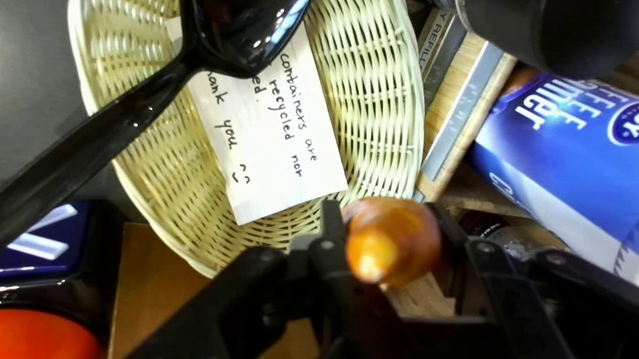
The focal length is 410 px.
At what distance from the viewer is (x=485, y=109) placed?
22.9cm

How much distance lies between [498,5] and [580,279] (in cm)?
9.7

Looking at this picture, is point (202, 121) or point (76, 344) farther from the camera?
point (202, 121)

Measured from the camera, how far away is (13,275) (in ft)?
0.674

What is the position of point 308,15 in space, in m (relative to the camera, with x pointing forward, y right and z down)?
(0.245, -0.006, -0.098)

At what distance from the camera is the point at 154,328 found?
0.725ft

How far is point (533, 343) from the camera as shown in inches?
3.14

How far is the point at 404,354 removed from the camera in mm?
75

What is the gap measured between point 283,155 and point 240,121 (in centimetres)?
3.6

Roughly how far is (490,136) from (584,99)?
0.046 metres

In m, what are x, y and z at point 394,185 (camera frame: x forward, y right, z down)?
(0.264, 0.048, 0.004)

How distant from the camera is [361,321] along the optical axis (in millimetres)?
87

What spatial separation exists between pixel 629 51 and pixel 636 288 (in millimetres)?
94

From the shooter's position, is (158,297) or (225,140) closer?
(158,297)

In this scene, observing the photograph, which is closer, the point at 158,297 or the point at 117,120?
the point at 117,120

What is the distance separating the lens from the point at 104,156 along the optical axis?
0.582ft

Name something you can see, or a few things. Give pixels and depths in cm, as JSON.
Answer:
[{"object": "wooden tray", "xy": [451, 89], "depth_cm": 25.0}, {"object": "black spoon", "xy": [146, 102], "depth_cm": 19.5}, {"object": "handwritten note", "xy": [287, 186], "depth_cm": 27.5}, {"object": "blue creamer container", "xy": [572, 159], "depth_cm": 18.6}, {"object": "basket", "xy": [380, 97], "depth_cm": 24.7}]

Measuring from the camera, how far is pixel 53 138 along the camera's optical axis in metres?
0.244
